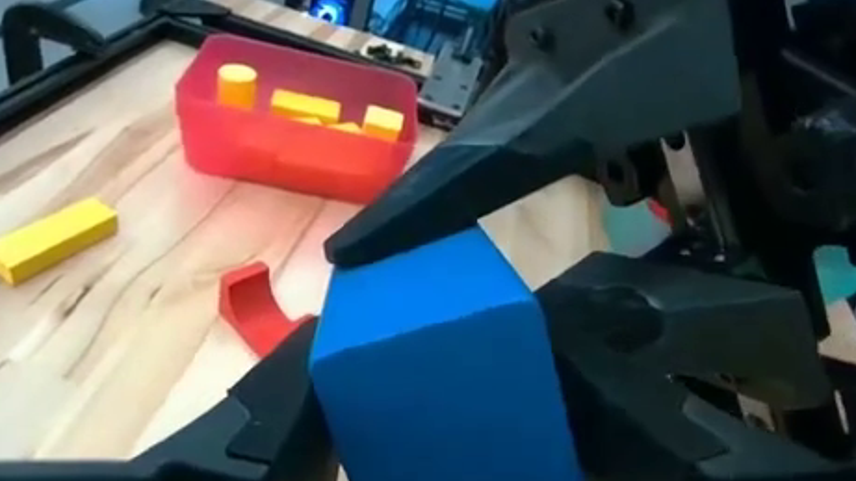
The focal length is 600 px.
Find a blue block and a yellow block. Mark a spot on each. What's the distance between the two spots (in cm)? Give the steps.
Blue block: at (433, 363), depth ≈ 7.5 cm
Yellow block: at (41, 244), depth ≈ 36.5 cm
Difference in the image plane ≈ 21.3 cm
Depth difference = 36.5 − 7.5 = 29.0 cm
Straight-line distance = √(difference in the image plane² + depth difference²) = √(21.3² + 29.0²) = 36.0 cm
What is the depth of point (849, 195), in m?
0.120
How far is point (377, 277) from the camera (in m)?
0.103
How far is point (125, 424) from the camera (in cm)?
30.5
